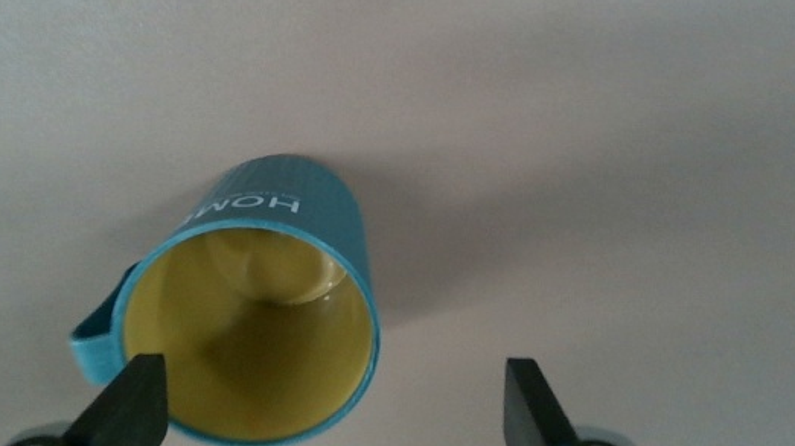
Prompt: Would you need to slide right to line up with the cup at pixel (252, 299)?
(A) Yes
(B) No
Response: B

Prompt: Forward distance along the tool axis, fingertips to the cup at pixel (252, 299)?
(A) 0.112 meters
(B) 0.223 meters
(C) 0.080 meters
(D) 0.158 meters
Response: A

